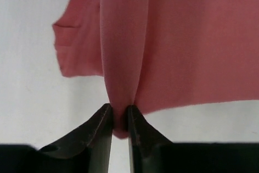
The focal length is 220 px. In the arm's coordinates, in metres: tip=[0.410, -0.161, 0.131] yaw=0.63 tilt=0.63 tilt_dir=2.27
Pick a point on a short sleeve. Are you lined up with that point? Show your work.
Short sleeve: at (73, 54)
Going straight down, the gripper lands at: (120, 109)
Error right in the image ≈ -0.053 m
Error up in the image ≈ 0.029 m
Image right, in the arm's axes = (cos(yaw), sin(yaw)) = (cos(0.63), sin(0.63)) = (0.808, 0.589)
Image up, in the arm's axes = (-sin(yaw), cos(yaw)) = (-0.589, 0.808)
Move = error right * image right + error up * image up = -0.053 * (0.808, 0.589) + 0.029 * (-0.589, 0.808) = (-0.060, -0.008) m
Target = tip + move = (0.410, -0.161) + (-0.060, -0.008) = (0.350, -0.169) m
Distance to move = sqrt((-0.060)^2 + (-0.008)^2) = 0.061 m
Lined up (within 0.02 m)? 0.061 >= 0.02, so no
